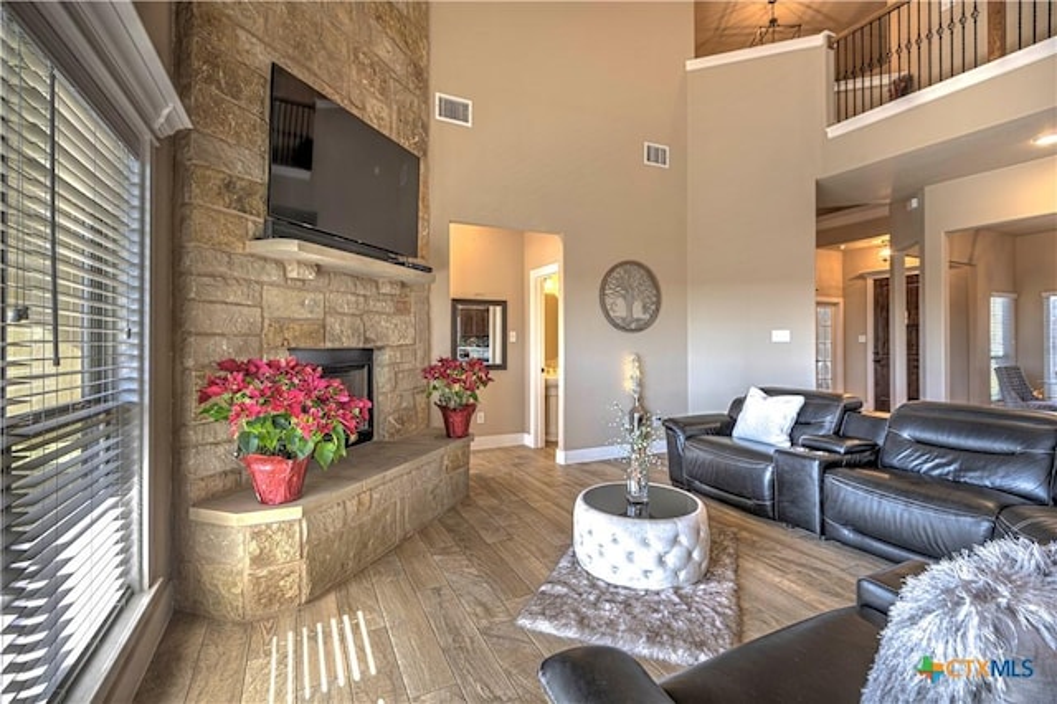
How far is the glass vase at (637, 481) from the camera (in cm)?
263.3
